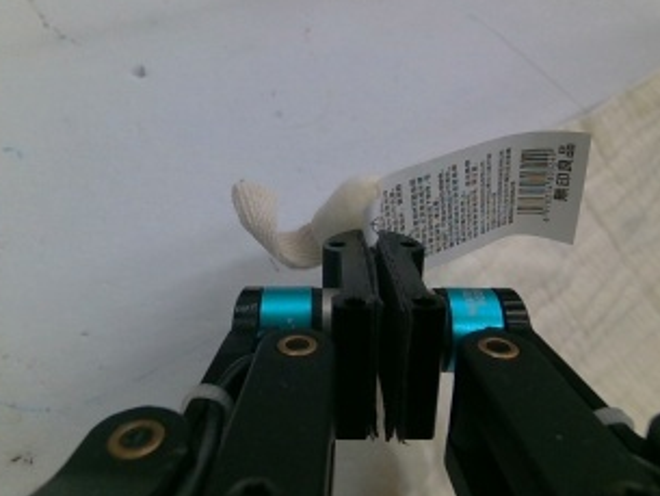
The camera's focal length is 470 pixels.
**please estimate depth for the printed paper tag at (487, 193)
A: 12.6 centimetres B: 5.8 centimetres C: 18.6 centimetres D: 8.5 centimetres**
A: 12.6 centimetres

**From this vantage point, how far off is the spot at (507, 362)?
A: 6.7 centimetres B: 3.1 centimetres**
A: 6.7 centimetres

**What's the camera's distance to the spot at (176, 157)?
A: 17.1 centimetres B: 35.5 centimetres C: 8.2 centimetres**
A: 17.1 centimetres

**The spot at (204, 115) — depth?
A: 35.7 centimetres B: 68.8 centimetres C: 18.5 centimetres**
C: 18.5 centimetres

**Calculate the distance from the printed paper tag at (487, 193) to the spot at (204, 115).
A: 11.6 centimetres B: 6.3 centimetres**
A: 11.6 centimetres

